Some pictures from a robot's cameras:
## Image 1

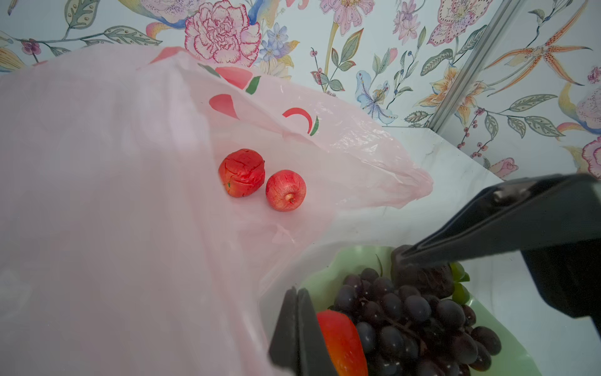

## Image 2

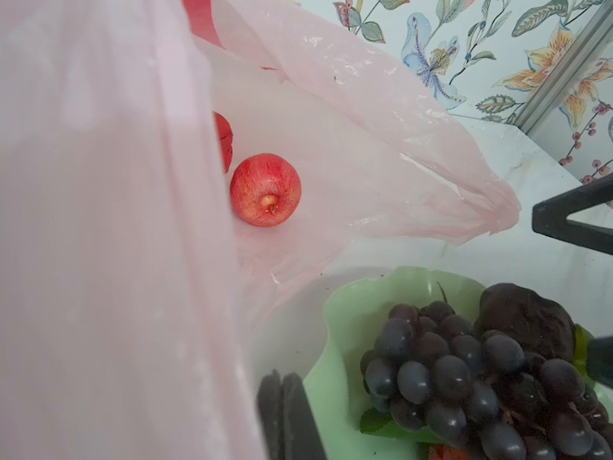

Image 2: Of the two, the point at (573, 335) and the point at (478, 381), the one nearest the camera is the point at (478, 381).
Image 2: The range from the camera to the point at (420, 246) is 0.402 meters.
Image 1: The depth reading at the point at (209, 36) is 0.446 meters.
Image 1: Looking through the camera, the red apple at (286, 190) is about 0.302 meters away.
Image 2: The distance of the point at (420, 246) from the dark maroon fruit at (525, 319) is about 0.172 meters.
